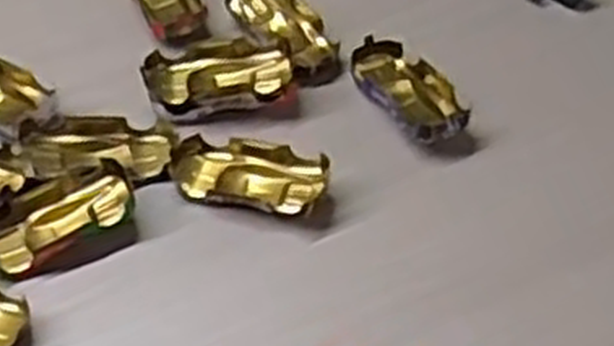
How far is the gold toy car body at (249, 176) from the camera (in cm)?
43.7
